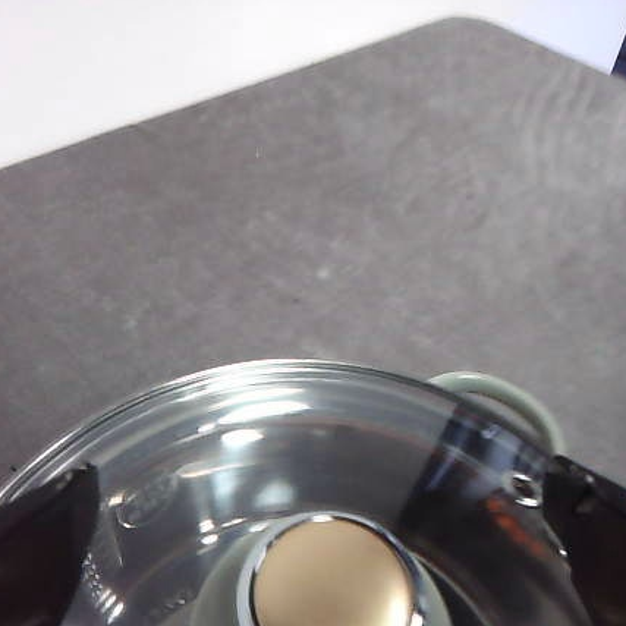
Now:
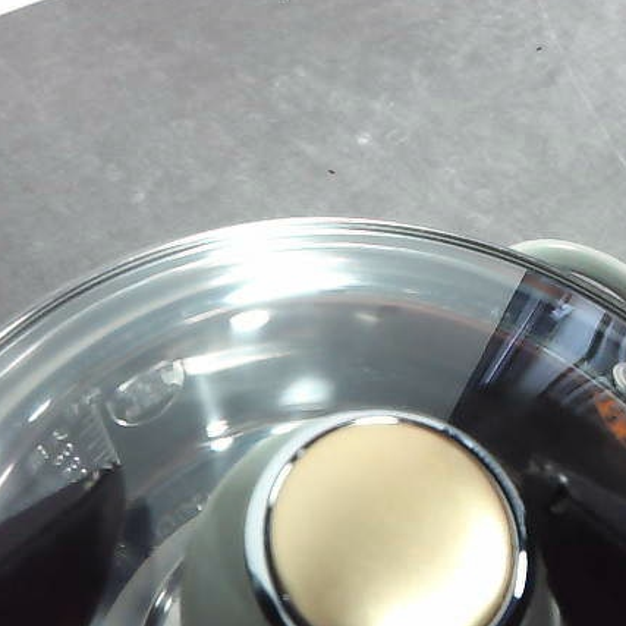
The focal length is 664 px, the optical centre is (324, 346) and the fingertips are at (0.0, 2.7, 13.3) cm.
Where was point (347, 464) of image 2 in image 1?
[305, 549]
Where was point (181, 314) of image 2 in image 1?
[176, 436]
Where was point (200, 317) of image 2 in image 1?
[191, 438]
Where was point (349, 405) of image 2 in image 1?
[309, 506]
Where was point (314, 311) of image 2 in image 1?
[283, 432]
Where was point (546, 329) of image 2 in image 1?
[457, 445]
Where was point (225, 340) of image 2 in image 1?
[211, 456]
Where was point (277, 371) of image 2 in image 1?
[253, 479]
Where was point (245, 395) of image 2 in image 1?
[228, 498]
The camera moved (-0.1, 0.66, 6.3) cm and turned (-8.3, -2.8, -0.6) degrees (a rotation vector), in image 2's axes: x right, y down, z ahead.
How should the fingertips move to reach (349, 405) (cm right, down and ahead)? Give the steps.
In image 1: (309, 506)
Lens distortion: small
Corrected for the turn = (309, 506) rotated by (8.3, 2.8, 0.6) degrees = (340, 407)
Shift in x = 340 - 349 = -9 px, too small to triangulate
Depth ≈ 21.8 cm
Right of the camera = (x - centre x) × depth / focal length = (349 - 324) × 21.8 / 664 = 0.8 cm
Down from the camera = (y - centre y) × depth / focal length = (405 - 346) × 21.8 / 664 = 1.9 cm
From the fingertips = (right, down, depth) - fingertips = (0.8, 1.9, 21.8) - (0.0, 2.7, 13.3) = (0.8, -0.8, 8.5) cm
Between the fingers? no
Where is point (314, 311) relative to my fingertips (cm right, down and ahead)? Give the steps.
In image 1: (283, 432)
Lens distortion: small
Corrected for the turn = (283, 432) rotated by (8.3, 2.8, 0.6) degrees = (315, 335)
Shift in y = 335 - 311 = 24 px
Pixels from centre = 335 - 346 = -11 px
Depth = (focal length × move down - pixels from centre × move ahead) / shift = (664 × 0.66 - (-11) × 6.3) / 24 = (438.24 - (-69.3)) / 24 = 507.54 / 24 = 21.1 cm
Right of the camera = (x - centre x) × depth / focal length = (314 - 324) × 21.1 / 664 = -0.3 cm
Down from the camera = (y - centre y) × depth / focal length = (311 - 346) × 21.1 / 664 = -1.1 cm
From the fingertips = (right, down, depth) - fingertips = (-0.3, -1.1, 21.1) - (0.0, 2.7, 13.3) = (-0.3, -3.8, 7.8) cm
Between the fingers? no
